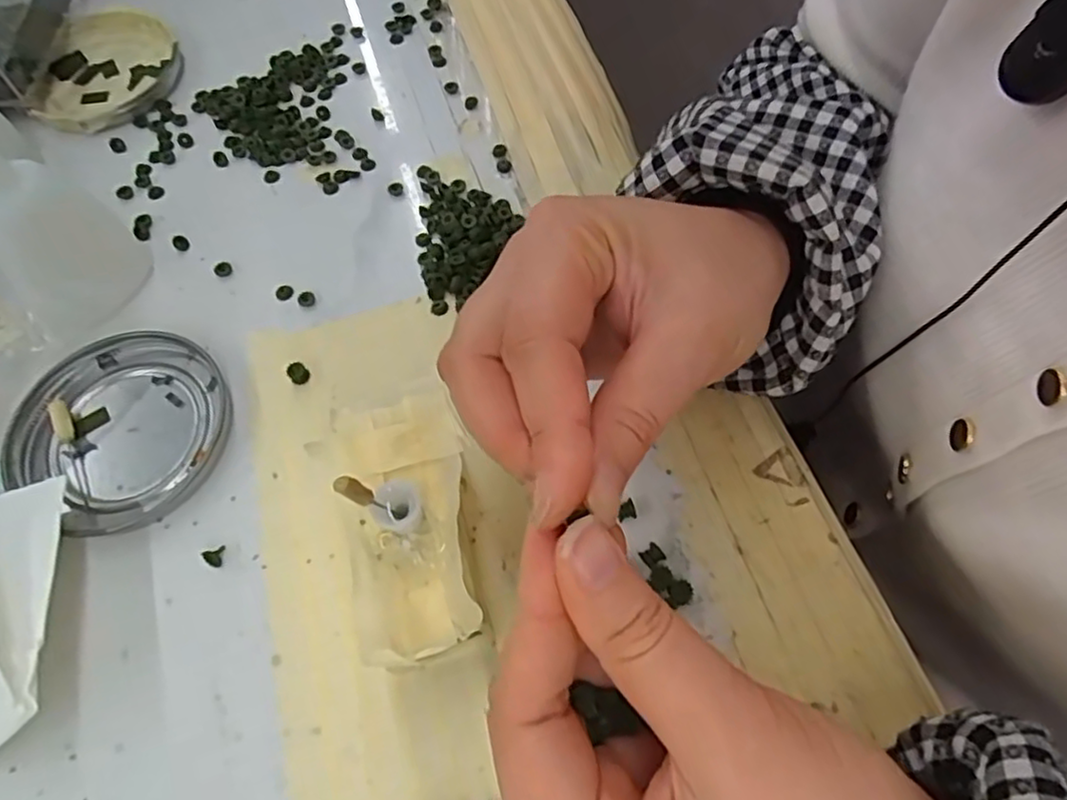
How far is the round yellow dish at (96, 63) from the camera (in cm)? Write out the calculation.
Endpoints: (38, 81), (178, 80)
Physical size ≈ 7.3 cm
Size in pixels = √((178 - 38)² + (81 - 80)²) = 140 px
Focal length ≈ 680 px
Distance from the camera = focal length × physical size / size in pixels = 680 × 7.3 / 140 = 35.5 cm
